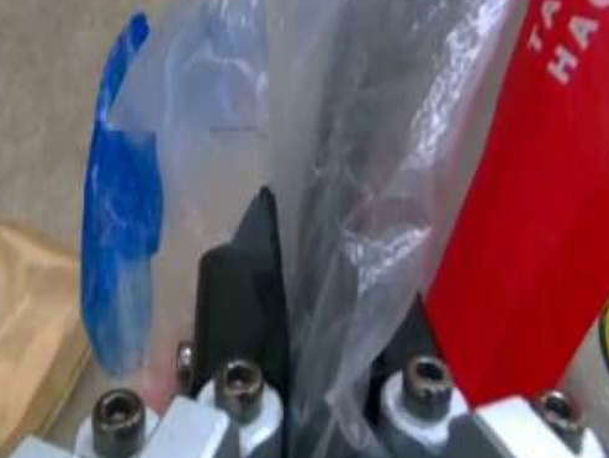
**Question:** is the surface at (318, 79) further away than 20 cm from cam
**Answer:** No.

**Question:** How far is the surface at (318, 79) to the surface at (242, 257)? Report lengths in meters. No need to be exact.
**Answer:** About 0.03 m.

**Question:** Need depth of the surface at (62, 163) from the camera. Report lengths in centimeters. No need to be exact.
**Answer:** About 60 cm.

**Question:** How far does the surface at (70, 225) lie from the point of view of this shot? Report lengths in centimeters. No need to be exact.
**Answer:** About 57 cm.

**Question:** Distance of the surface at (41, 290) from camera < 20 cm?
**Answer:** No.

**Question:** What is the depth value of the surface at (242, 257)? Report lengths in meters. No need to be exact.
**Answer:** About 0.11 m.

